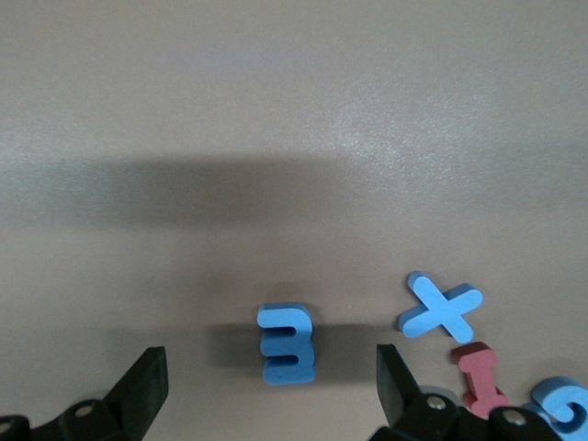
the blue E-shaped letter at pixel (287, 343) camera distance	0.16 m
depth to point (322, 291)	0.16 m
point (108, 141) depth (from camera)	0.15 m
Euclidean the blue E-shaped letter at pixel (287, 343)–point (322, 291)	0.03 m
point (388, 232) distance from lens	0.16 m
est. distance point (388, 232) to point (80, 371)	0.16 m
